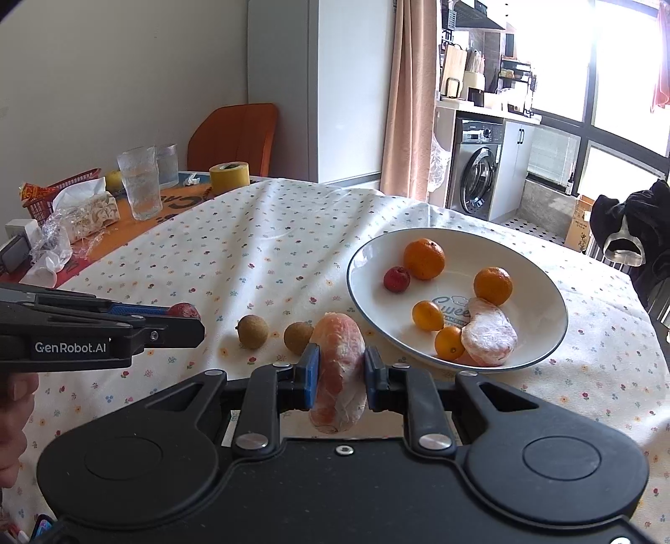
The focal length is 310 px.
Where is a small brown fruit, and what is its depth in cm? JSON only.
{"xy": [298, 333], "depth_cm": 23.6}
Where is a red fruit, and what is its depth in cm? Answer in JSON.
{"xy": [396, 280], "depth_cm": 29.7}
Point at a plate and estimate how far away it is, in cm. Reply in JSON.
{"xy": [536, 306], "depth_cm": 26.1}
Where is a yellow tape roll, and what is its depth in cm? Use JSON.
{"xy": [226, 176], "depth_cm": 55.0}
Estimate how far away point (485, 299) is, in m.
0.279
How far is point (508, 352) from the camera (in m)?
0.205
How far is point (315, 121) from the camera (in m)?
0.974
